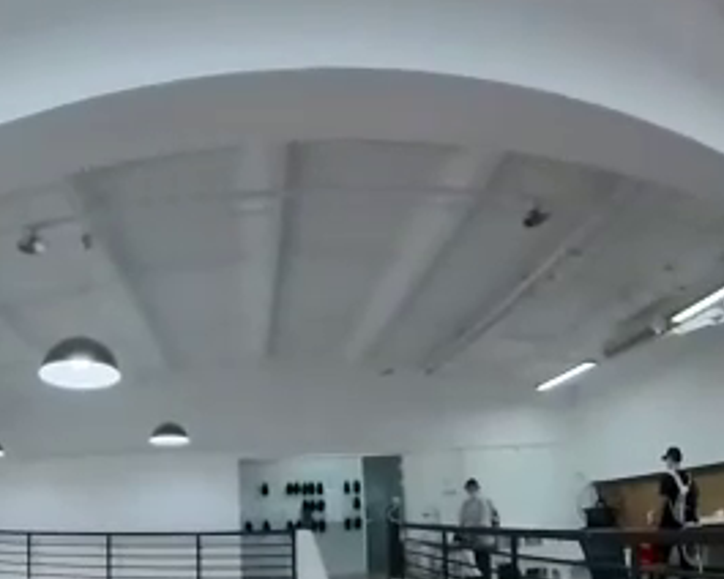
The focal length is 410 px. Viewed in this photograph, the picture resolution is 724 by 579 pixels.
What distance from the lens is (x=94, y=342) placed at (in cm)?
222.7

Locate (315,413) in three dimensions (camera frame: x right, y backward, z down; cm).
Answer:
(-69.6, -691.5, 204.1)

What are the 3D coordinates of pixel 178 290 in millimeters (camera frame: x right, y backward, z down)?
(-2015, -4531, -70)

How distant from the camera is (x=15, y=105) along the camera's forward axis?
839 mm

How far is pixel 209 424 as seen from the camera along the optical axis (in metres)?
6.237

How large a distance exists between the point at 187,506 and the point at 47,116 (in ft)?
21.875

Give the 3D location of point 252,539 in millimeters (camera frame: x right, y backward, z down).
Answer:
(-1557, -5970, 4108)

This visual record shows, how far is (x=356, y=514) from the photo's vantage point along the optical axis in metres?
8.105

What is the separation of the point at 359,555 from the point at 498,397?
4171mm

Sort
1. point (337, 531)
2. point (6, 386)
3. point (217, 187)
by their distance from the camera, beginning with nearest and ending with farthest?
point (217, 187), point (6, 386), point (337, 531)

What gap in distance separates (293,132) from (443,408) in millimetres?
7126

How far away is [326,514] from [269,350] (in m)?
3.952

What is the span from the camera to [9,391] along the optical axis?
4.990 metres

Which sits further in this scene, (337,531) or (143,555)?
(337,531)

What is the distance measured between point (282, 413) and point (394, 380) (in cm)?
208.9

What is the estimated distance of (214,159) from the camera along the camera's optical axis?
10.381 ft

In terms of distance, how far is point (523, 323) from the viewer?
20.995 ft

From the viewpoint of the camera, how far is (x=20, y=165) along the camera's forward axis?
0.905 m

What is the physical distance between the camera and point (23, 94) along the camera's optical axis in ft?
2.843

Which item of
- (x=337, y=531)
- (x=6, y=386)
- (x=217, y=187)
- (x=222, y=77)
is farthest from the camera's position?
(x=337, y=531)

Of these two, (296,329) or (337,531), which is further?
(337,531)

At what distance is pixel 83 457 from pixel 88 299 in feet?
11.800
